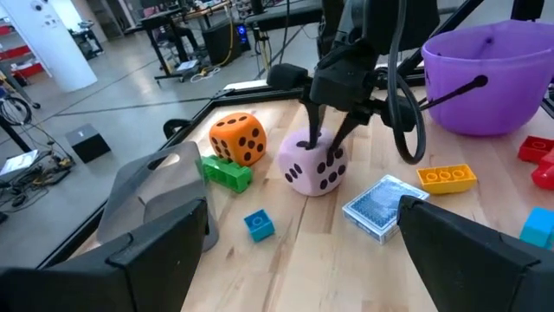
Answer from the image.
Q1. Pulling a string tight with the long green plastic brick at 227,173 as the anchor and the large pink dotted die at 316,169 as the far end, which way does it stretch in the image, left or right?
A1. Right.

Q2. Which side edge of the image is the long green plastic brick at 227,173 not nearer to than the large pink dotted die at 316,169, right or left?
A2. Right.

